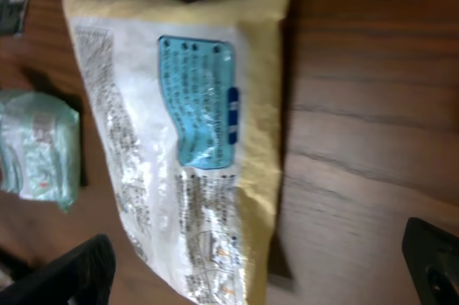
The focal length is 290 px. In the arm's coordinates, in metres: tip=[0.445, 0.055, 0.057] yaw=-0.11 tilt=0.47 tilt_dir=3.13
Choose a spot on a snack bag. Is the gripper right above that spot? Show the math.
Snack bag: at (179, 60)
Where the gripper would land: (308, 160)
Error right in the picture: about -0.045 m
Error up in the picture: about 0.054 m
Picture right, in the arm's axes = (cos(yaw), sin(yaw)) = (cos(-0.11), sin(-0.11)) = (0.994, -0.110)
Picture up, in the arm's axes = (-sin(yaw), cos(yaw)) = (0.110, 0.994)
Move = error right * picture right + error up * picture up = -0.045 * (0.994, -0.110) + 0.054 * (0.110, 0.994) = (-0.039, 0.059) m
Target = tip + move = (0.445, 0.055) + (-0.039, 0.059) = (0.406, 0.114) m
Length of the move = sqrt((-0.039)^2 + 0.059^2) = 0.071 m
Lined up (within 0.02 m)? 0.071 >= 0.02, so no
